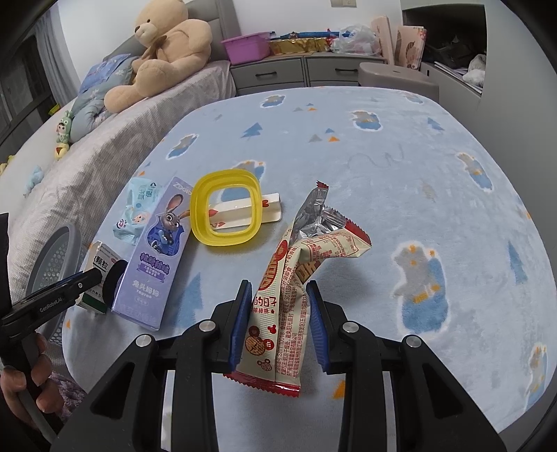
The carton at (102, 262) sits 16.0 centimetres from the camera.
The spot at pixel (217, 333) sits 7.4 centimetres from the camera.
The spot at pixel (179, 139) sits 39.4 centimetres from the camera.
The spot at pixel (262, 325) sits 9.8 centimetres from the camera.
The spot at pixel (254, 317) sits 10.0 centimetres from the camera.
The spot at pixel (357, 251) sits 11.6 centimetres from the camera.
